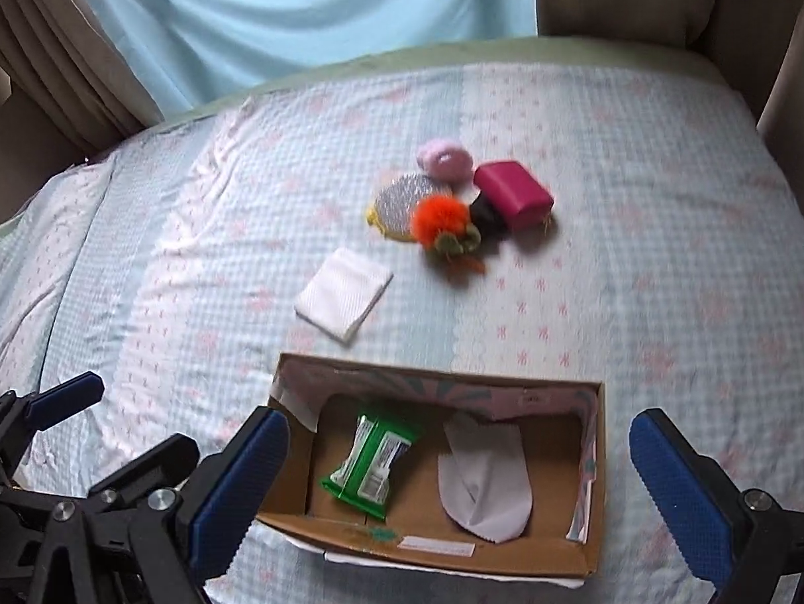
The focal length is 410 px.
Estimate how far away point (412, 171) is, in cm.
59.0
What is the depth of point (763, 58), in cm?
58.1
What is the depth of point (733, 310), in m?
0.418
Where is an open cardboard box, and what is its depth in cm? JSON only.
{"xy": [389, 547], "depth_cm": 30.0}
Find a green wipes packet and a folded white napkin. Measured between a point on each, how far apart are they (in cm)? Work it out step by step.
Green wipes packet: at (373, 464), depth ≈ 38.1 cm
Folded white napkin: at (344, 293), depth ≈ 51.4 cm
Offset across the image ≈ 18.4 cm
Depth offset = 51.4 − 38.1 = 13.3 cm
Total distance = √(offset across the image² + depth offset²) = √(18.4² + 13.3²) = 22.7 cm
